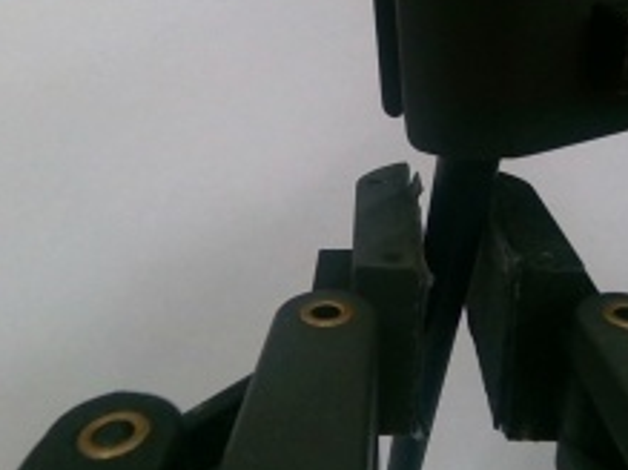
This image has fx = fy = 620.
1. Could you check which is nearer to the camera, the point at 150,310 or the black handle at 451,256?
black handle at 451,256
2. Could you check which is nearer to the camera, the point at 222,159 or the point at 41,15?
point at 222,159
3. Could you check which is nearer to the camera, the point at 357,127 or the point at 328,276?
point at 328,276
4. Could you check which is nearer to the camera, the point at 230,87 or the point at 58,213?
point at 58,213
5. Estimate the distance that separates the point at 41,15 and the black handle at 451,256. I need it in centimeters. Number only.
36.1
